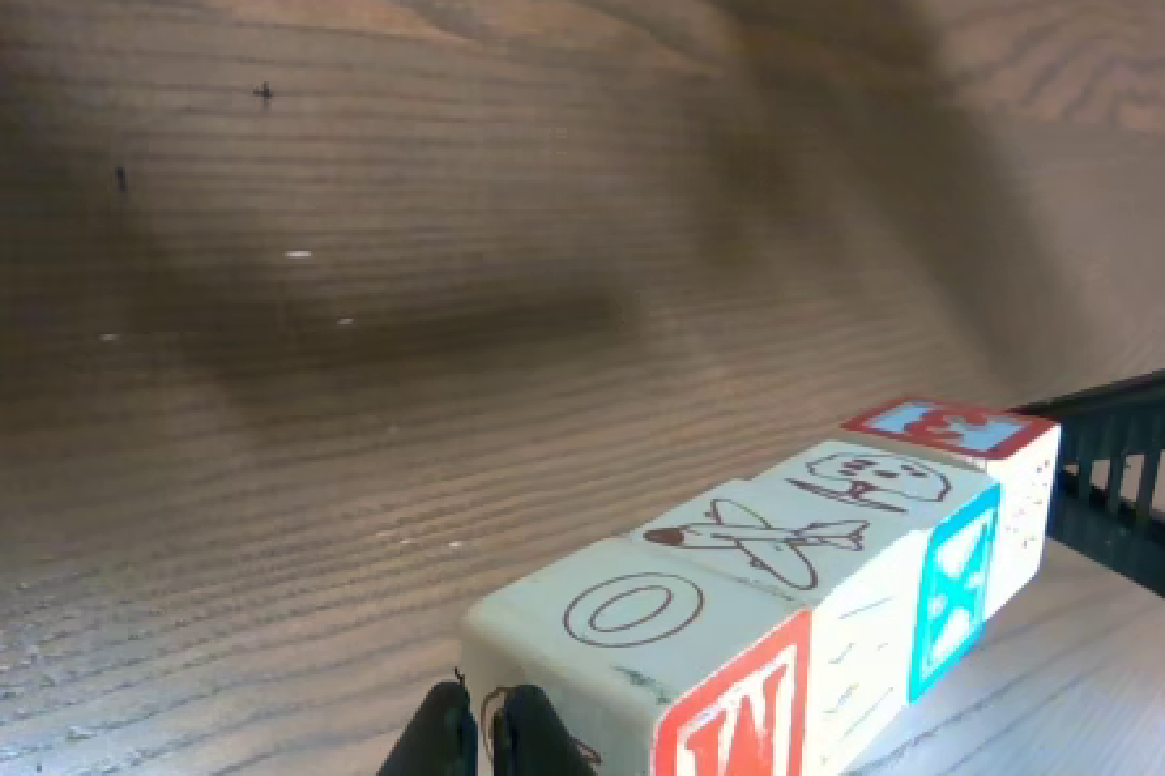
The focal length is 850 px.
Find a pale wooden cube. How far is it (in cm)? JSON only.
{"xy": [824, 544], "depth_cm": 11.4}
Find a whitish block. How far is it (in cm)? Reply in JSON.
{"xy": [659, 649], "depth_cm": 9.2}
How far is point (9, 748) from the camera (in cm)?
14.8
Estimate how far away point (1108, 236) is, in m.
0.476
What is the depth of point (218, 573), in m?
0.172
